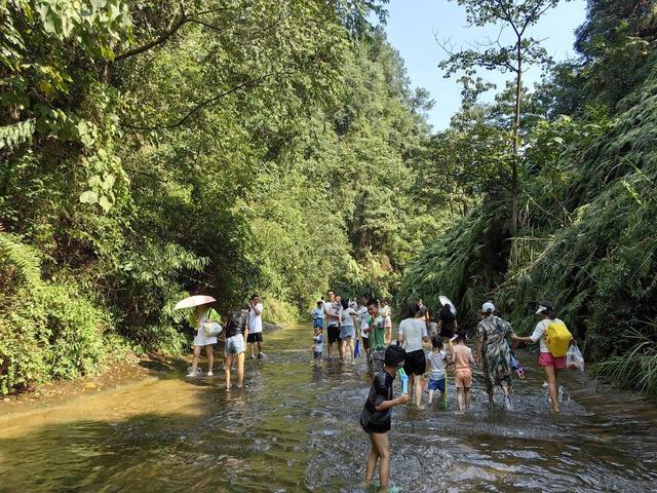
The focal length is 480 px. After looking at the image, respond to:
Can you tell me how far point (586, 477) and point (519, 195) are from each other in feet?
38.5

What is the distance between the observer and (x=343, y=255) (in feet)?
126

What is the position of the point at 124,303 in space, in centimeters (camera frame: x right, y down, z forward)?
(-483, 135, 1146)

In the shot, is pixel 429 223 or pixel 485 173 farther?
pixel 429 223

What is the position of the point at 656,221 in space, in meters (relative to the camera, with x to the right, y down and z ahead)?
(5.82, -0.45, 8.58)

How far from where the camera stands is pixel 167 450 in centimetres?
614

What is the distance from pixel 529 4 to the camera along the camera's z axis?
1490 centimetres

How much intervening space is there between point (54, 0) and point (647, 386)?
9732 mm

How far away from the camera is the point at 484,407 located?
28.2 ft

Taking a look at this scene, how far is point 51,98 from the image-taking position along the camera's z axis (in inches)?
314

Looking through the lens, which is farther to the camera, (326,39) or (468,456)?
(326,39)

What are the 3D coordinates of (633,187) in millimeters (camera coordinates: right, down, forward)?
(5983, -1156, 9469)

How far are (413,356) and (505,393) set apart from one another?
164cm

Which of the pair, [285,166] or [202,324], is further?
[285,166]

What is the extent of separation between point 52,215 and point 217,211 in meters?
4.97

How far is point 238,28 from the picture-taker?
31.6 ft

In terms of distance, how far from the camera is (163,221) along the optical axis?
41.2 ft

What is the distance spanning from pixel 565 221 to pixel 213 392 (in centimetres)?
1059

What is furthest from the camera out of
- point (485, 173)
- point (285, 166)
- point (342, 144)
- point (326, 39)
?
point (342, 144)

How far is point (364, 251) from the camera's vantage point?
148 feet

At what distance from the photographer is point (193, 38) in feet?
46.5

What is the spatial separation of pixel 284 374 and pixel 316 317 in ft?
8.63

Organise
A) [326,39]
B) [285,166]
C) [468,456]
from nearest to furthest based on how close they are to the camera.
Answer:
[468,456], [326,39], [285,166]
